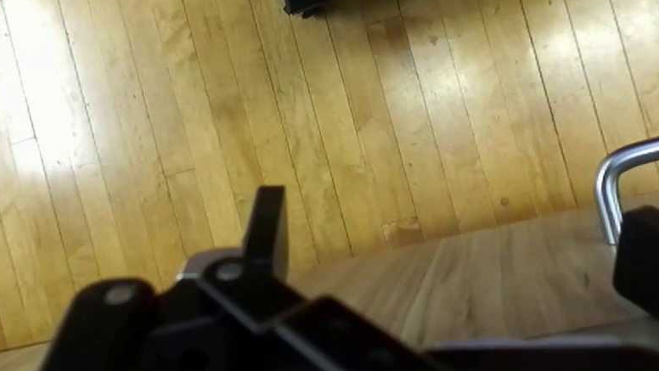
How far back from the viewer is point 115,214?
1113mm

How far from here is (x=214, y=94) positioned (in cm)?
103.6

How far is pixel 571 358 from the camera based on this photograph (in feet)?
0.307

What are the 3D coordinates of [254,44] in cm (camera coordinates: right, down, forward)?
(-12.4, -23.3, 100.8)

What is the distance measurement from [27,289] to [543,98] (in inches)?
38.28

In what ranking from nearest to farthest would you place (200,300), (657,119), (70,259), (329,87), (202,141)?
(200,300), (657,119), (329,87), (202,141), (70,259)

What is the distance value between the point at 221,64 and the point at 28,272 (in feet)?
1.779

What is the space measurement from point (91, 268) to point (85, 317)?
1.114m

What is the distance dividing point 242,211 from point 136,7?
0.399 meters

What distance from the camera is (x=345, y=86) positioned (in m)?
0.977

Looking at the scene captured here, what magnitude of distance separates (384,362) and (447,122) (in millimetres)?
884

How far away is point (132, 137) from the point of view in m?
1.086

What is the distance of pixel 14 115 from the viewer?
114.4cm

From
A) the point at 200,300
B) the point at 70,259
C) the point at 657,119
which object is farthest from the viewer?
the point at 70,259

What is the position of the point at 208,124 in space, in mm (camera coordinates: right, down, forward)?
(-205, -104, 1045)

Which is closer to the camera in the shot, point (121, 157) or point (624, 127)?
point (624, 127)

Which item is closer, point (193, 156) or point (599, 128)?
point (599, 128)

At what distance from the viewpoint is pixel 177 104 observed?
3.466 feet

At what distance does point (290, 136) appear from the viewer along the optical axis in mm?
1011

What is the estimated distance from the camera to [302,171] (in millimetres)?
1012

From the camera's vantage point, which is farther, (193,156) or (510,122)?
(193,156)

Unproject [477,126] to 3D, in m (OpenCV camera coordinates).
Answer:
(0.224, -0.090, 0.931)

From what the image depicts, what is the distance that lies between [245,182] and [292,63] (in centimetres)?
21.4
